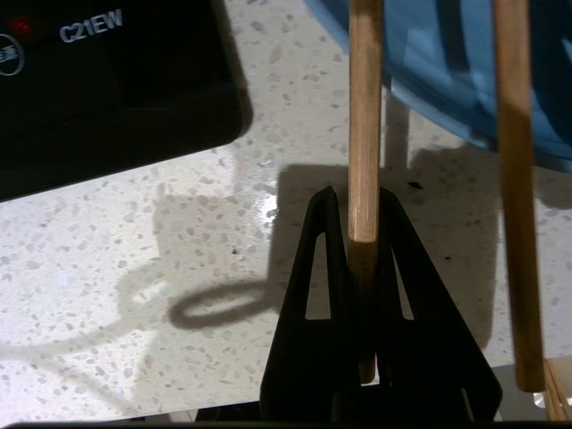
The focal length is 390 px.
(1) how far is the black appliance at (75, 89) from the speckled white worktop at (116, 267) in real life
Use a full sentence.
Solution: The straight-line distance between the speckled white worktop at (116, 267) and the black appliance at (75, 89) is 6.6 cm.
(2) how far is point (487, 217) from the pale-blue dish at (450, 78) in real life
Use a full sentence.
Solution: The straight-line distance between the pale-blue dish at (450, 78) and point (487, 217) is 4.7 cm.
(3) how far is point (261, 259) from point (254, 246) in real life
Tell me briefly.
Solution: The straight-line distance between point (254, 246) and point (261, 259) is 0.5 cm.
